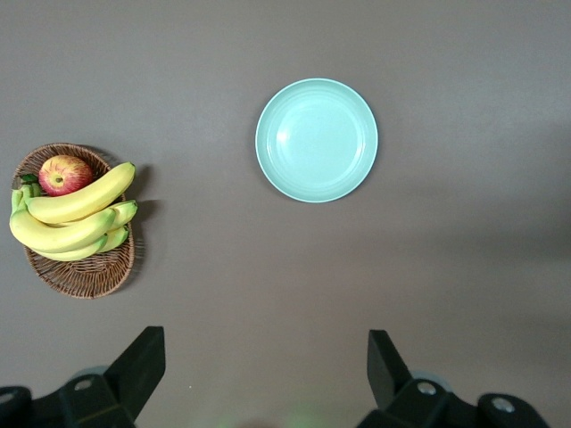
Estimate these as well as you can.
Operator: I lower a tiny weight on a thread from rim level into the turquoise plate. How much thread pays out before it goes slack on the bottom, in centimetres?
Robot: 1.4
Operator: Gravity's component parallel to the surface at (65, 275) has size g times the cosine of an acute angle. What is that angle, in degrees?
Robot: 56
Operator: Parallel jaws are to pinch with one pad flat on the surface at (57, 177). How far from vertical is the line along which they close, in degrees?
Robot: 8
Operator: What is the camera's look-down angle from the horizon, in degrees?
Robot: 79
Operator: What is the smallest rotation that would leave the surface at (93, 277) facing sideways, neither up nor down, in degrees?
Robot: 68
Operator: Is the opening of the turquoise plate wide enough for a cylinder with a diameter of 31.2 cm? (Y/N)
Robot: N.
